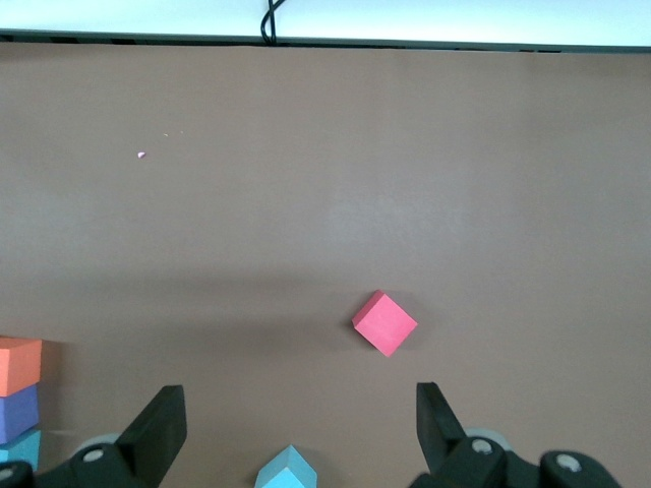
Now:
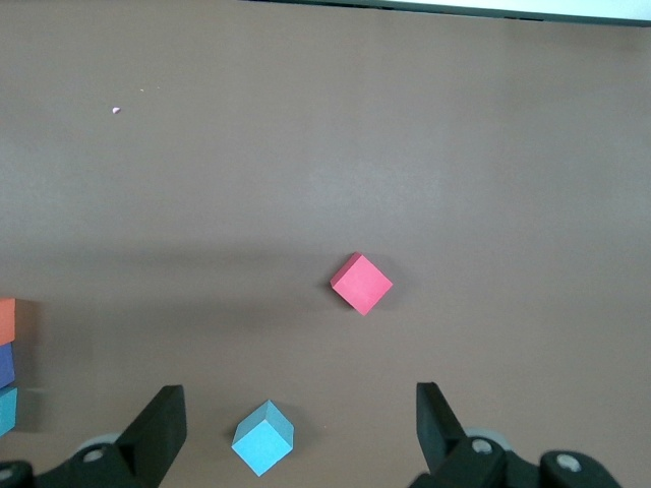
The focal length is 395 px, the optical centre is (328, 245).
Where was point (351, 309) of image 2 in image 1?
[374, 350]
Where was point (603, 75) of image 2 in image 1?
[629, 103]
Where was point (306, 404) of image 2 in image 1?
[330, 449]
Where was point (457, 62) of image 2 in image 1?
[475, 96]
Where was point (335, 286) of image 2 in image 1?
[357, 325]
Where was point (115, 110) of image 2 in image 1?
[140, 154]
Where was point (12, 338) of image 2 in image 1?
[37, 379]
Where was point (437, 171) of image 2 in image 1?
[460, 205]
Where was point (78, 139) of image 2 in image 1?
[106, 184]
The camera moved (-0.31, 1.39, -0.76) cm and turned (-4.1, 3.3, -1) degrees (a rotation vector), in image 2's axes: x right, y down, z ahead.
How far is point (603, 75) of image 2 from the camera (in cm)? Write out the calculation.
In image 1: (629, 103)
Lens distortion: small
With the camera's turn undone = (629, 103) rotated by (4.1, -3.3, 1) degrees = (605, 82)
Disparity in y = 82 - 75 = 7 px, too small to triangulate
Depth by eye ~ 58.6 cm
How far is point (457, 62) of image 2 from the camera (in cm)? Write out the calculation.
In image 1: (475, 96)
Lens distortion: small
With the camera's turn undone = (475, 96) rotated by (4.1, -3.3, 1) degrees = (456, 69)
Disparity in y = 69 - 62 = 7 px, too small to triangulate
Depth by eye ~ 57.3 cm
